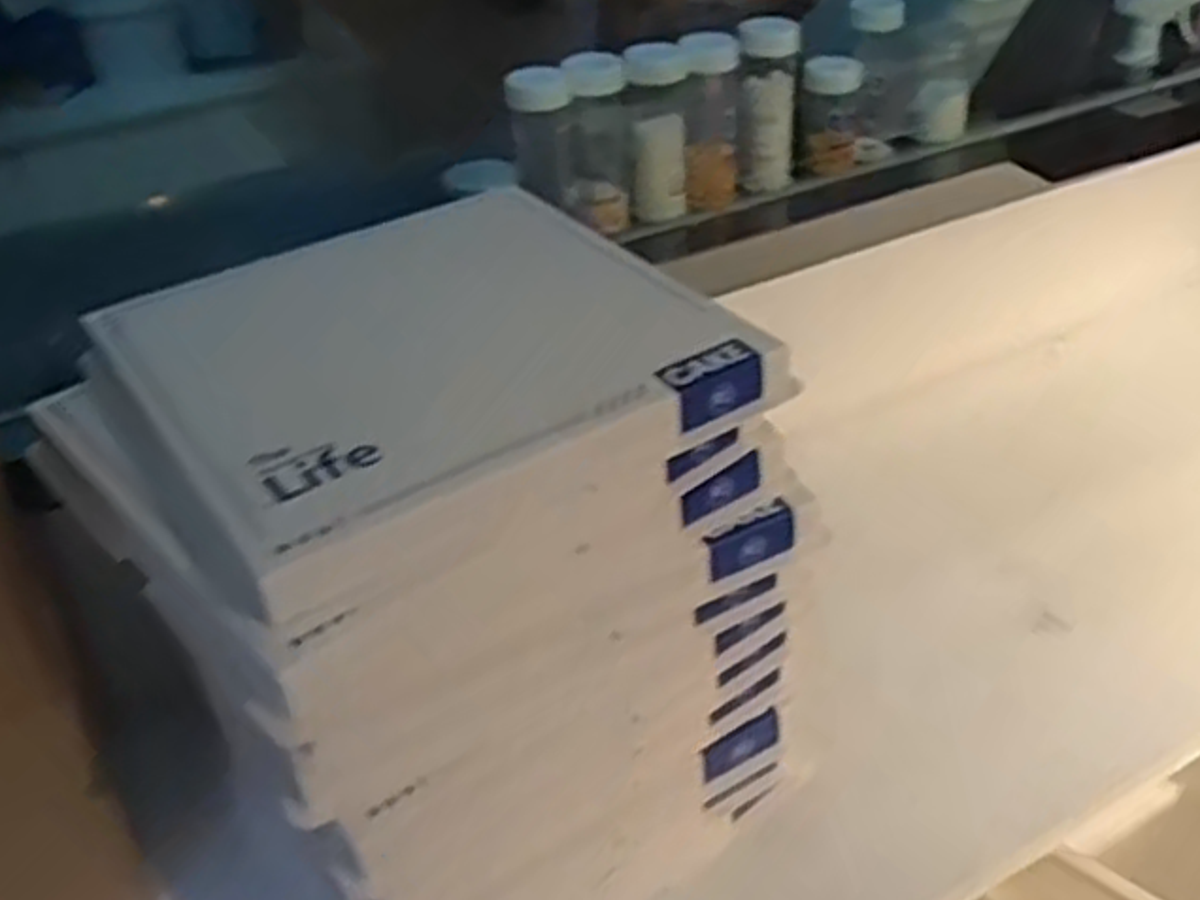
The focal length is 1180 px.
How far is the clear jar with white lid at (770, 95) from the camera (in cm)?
94.7
